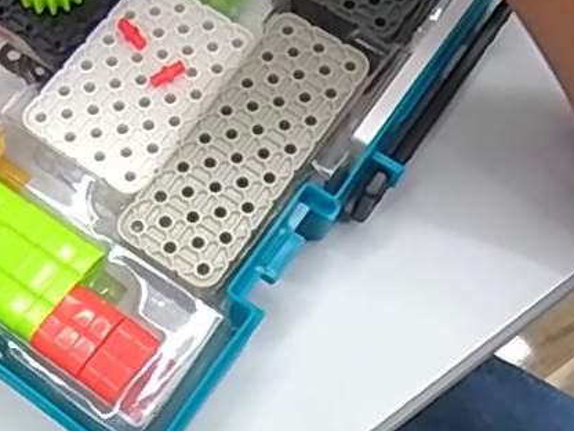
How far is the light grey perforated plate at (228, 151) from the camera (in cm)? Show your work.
Opposite edges: (329, 34), (160, 265)
Real size ≈ 9.5 cm
Apparent size = √((329 − 160)² + (265 − 34)²) = 286 px
Focal length ≈ 770 px
Distance = focal length × real size / apparent size = 770 × 9.5 / 286 = 25.6 cm
